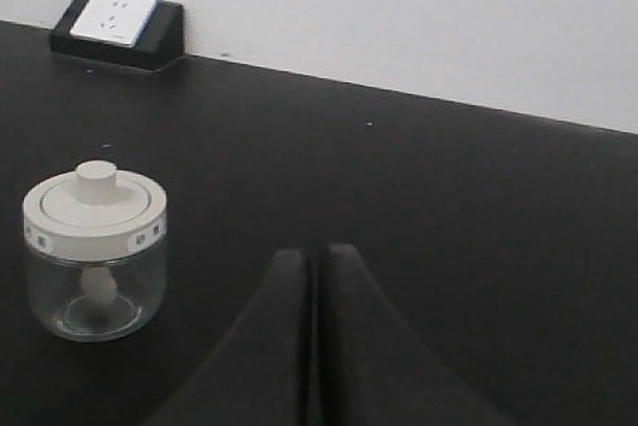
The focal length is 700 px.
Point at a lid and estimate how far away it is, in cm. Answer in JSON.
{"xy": [92, 213], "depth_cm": 40.3}
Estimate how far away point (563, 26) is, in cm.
81.8
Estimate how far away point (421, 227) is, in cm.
58.6
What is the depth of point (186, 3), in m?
0.933
